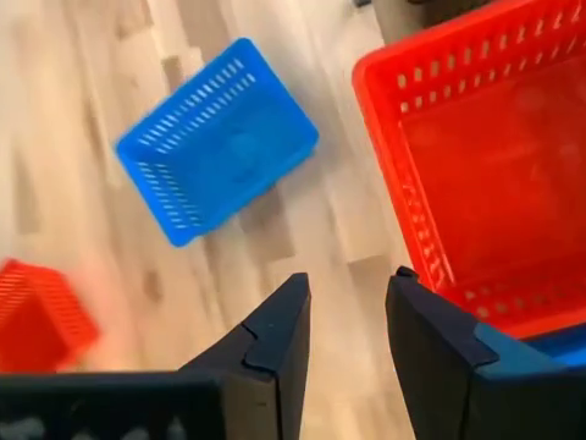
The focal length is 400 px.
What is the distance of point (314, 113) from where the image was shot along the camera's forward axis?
0.37 metres

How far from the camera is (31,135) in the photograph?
451 millimetres

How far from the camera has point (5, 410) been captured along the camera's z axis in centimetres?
3.6

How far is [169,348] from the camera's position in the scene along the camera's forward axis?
15.61 inches

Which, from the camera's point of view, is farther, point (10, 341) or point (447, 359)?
point (10, 341)

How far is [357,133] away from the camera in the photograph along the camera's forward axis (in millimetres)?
356

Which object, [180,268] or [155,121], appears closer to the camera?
[155,121]

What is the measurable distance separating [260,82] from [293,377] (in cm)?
34.3

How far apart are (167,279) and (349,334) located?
18.7 cm

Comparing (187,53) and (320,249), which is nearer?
(320,249)

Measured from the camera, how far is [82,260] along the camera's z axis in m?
0.43

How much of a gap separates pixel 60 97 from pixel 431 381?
49.3 cm

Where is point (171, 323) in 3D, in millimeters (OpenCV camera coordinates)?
(-120, 102, 397)

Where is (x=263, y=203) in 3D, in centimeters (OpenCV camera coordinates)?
(-2.8, -1.6, 37.7)

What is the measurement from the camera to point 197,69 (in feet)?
1.32

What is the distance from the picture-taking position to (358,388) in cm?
34.9

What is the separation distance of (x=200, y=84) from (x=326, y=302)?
0.723 ft
